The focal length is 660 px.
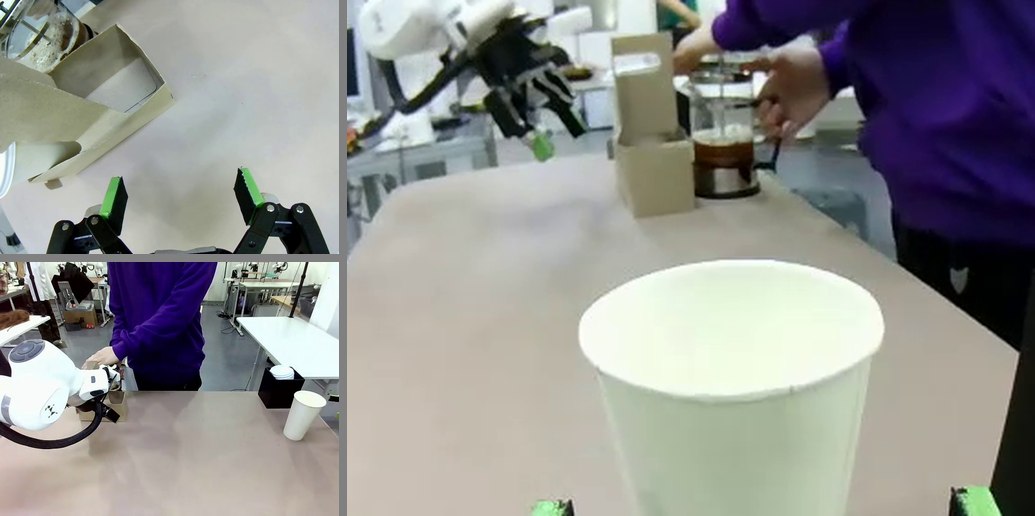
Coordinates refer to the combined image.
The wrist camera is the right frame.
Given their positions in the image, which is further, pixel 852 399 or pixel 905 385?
pixel 905 385

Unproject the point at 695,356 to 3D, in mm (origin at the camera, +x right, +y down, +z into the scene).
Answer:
(2, 35, 239)

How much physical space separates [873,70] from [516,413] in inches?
19.33

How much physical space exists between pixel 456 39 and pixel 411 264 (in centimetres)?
27.2

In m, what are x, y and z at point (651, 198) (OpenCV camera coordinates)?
(-0.049, -0.075, 0.833)

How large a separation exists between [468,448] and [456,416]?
0.04 meters

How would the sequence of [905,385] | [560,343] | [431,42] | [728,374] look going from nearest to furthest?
[728,374] → [905,385] → [560,343] → [431,42]

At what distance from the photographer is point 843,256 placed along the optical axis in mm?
674

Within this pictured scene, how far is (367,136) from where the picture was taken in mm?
2403

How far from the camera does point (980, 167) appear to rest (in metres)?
0.58

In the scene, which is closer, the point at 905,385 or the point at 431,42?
the point at 905,385

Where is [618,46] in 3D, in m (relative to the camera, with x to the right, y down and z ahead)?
(-0.096, -0.279, 0.849)

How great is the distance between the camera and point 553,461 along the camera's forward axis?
39.2 centimetres

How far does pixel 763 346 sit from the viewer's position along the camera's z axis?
240mm

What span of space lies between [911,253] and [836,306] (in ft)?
1.86

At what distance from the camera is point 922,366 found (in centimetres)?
46.4

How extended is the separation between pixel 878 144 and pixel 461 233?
0.52 m

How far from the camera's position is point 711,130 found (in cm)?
88.9

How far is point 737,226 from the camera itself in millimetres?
784

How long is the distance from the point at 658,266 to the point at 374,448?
34.4cm

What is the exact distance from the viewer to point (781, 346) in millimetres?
237

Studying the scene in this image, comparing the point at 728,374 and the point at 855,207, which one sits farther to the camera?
the point at 855,207

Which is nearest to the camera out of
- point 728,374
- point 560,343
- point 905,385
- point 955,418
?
point 728,374
